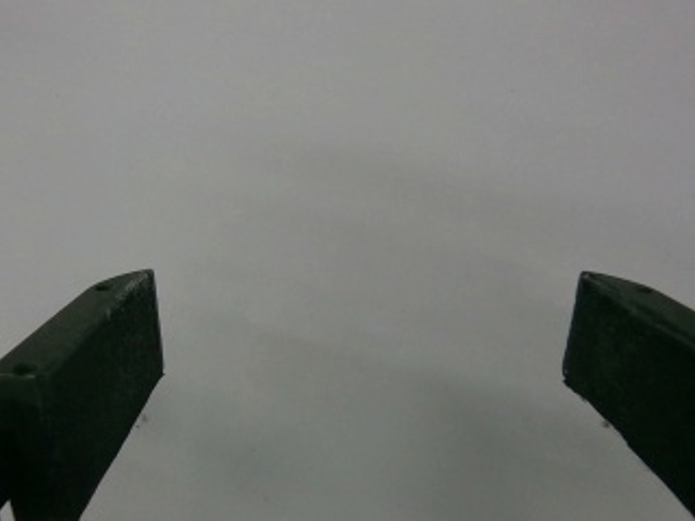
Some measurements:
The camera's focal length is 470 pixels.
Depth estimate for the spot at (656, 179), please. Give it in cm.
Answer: Approx. 17.0 cm
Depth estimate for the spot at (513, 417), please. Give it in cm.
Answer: Approx. 12.3 cm
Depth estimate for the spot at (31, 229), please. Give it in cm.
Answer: Approx. 13.9 cm
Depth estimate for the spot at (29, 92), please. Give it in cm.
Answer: Approx. 17.0 cm
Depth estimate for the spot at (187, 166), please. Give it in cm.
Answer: Approx. 15.7 cm
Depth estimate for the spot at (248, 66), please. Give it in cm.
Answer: Approx. 18.5 cm
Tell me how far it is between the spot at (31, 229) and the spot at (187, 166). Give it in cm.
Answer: Approx. 5.2 cm
